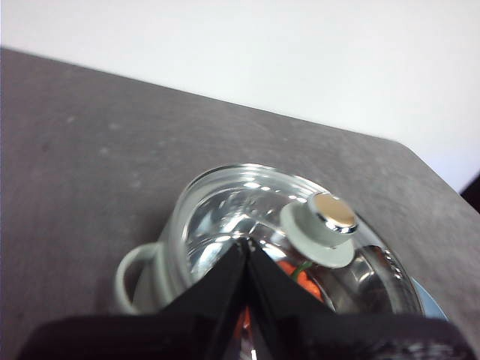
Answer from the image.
* **end effector approach distance the lid located at x=247, y=210:** 9in
